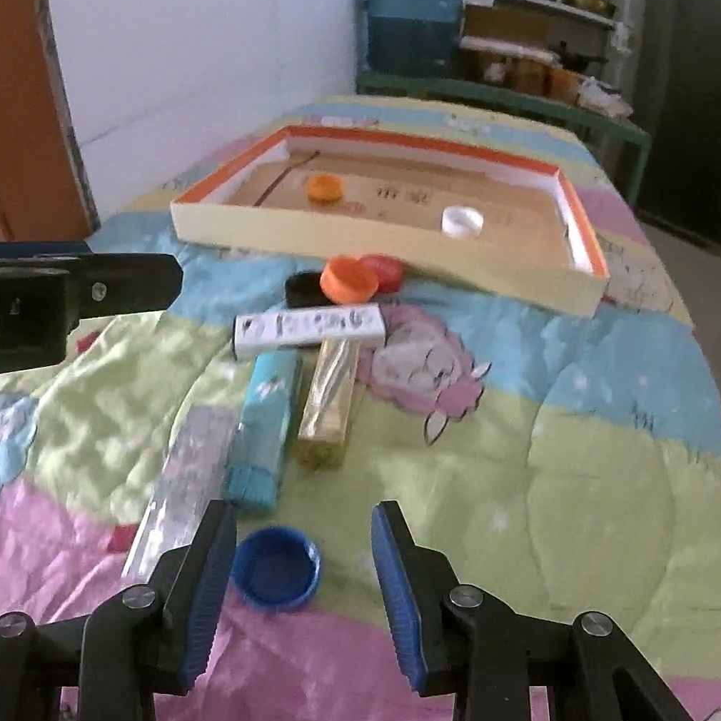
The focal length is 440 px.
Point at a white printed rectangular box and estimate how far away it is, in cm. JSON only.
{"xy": [308, 331], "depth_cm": 22.0}
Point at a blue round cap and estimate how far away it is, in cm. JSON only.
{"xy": [278, 567], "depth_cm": 15.0}
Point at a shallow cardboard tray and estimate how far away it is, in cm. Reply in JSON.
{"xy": [542, 270], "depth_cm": 22.6}
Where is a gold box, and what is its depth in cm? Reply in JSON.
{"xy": [332, 402], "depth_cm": 17.9}
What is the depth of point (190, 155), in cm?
44.5
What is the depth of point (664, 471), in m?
0.162
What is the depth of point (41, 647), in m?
0.063
